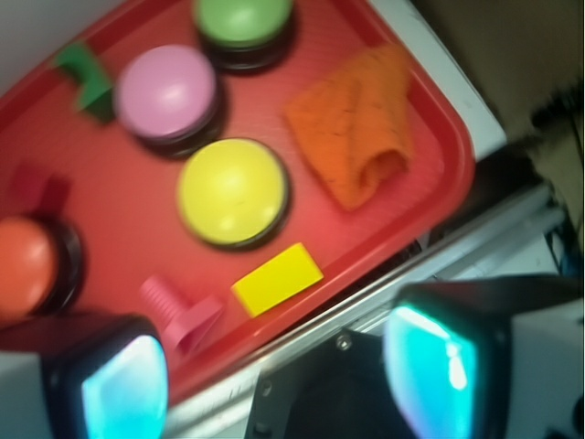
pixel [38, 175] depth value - 22.6 centimetres
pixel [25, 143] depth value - 25.1 centimetres
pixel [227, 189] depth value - 20.5 centimetres
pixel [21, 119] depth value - 25.4 centimetres
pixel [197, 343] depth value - 22.5 centimetres
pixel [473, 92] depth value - 24.5 centimetres
